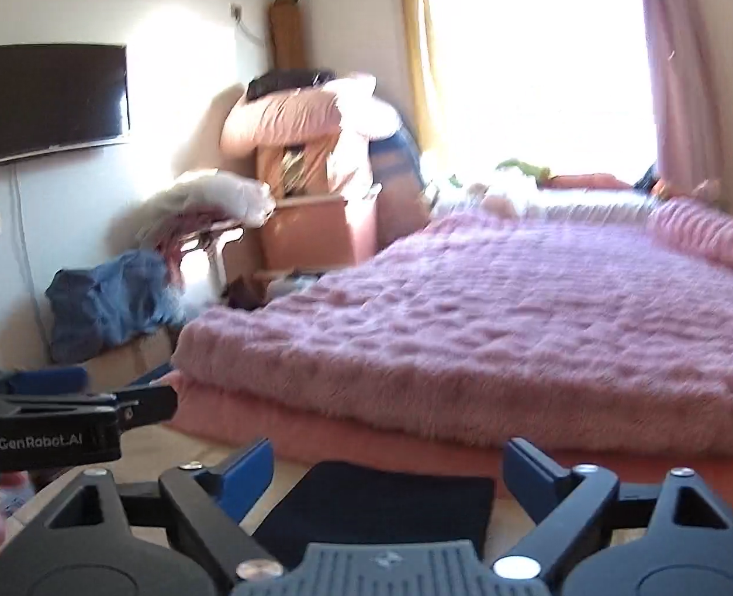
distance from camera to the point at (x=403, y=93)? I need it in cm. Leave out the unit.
224.1

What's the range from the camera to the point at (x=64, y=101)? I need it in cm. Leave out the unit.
111.7

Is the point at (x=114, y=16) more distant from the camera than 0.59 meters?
Yes.

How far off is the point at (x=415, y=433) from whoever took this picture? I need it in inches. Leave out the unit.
21.3

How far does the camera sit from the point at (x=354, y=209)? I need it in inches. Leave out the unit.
78.9

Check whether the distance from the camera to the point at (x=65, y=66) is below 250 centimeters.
Yes.

